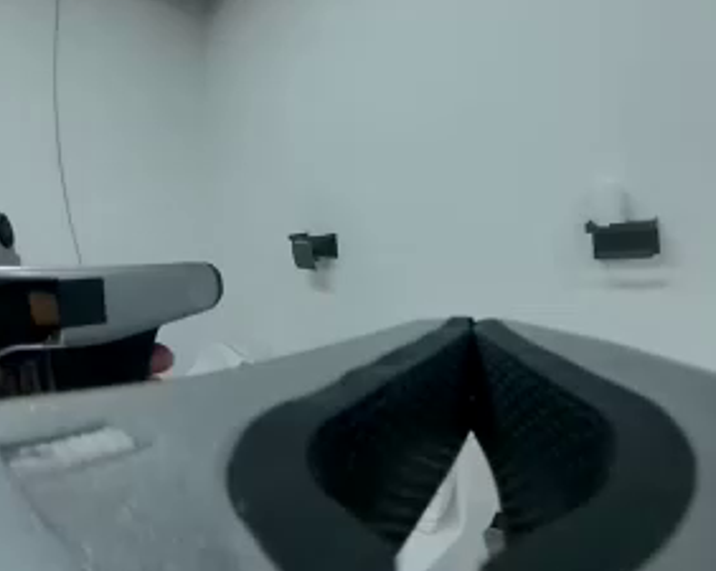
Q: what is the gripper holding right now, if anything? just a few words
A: nothing that i can see
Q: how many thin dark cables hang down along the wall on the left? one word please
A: one
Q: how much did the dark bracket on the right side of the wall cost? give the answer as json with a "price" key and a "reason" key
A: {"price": null, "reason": "can't tell the cost from a photo"}
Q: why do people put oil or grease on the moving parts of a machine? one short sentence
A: it cuts down friction so the parts wear out more slowly.
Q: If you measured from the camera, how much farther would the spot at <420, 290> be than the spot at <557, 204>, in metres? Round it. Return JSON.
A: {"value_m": 0.4}
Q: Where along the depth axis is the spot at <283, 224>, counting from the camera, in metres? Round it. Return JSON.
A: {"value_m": 1.8}
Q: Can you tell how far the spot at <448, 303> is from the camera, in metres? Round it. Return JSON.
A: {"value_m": 1.3}
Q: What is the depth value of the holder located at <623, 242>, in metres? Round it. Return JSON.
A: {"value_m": 0.8}
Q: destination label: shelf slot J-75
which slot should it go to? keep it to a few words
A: slot J-75
